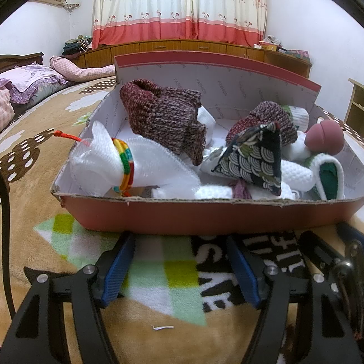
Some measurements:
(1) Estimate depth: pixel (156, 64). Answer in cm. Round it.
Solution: 16 cm.
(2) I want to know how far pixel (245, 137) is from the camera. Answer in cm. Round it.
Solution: 10 cm.
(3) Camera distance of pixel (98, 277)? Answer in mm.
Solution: 66 mm.
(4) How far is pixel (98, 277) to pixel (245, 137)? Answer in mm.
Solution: 111 mm.
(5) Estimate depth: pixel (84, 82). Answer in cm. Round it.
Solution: 87 cm.
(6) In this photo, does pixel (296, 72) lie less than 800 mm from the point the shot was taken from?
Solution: No.
